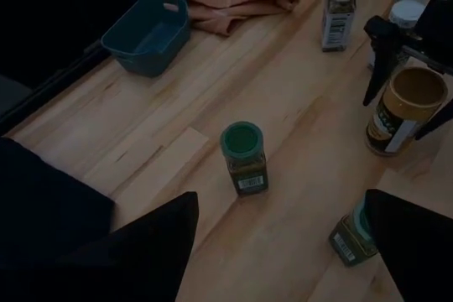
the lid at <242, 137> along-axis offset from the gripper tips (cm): 17.6
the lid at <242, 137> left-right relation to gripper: left
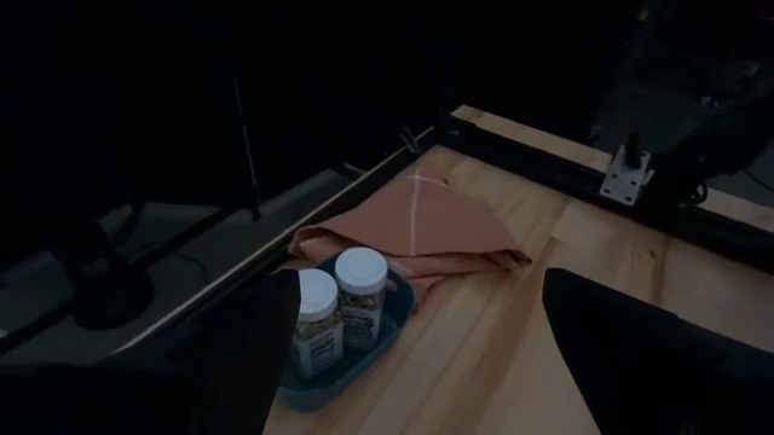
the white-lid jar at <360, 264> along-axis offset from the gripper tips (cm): 21.0
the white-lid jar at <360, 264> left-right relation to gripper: left
